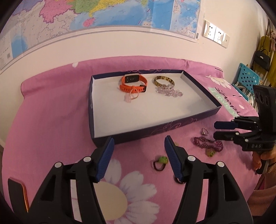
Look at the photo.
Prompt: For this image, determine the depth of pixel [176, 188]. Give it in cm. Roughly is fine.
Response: approximately 12 centimetres

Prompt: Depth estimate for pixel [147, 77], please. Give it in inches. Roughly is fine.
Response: approximately 12 inches

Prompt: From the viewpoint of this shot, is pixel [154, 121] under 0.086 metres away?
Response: no

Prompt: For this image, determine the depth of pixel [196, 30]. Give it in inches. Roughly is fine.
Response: approximately 12 inches

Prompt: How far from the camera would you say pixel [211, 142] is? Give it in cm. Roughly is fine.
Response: approximately 17 centimetres

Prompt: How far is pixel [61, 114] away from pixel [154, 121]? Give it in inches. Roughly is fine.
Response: approximately 8 inches

